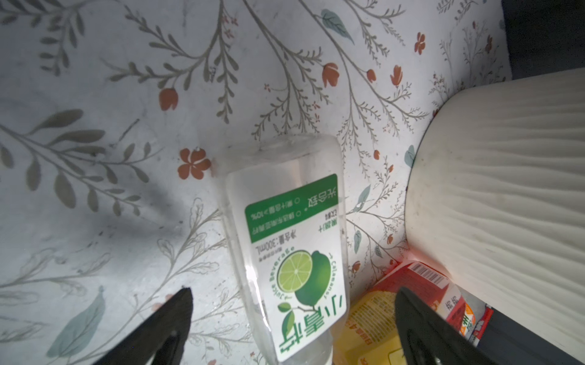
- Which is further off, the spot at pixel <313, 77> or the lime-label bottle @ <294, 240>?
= spot at pixel <313, 77>
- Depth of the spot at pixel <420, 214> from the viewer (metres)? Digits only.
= 0.213
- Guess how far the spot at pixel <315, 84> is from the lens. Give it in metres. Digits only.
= 0.139
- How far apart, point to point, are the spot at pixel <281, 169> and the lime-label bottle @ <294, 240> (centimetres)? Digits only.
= 3.5
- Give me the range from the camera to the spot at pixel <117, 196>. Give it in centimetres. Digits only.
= 9.7
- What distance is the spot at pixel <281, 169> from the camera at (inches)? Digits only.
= 3.7
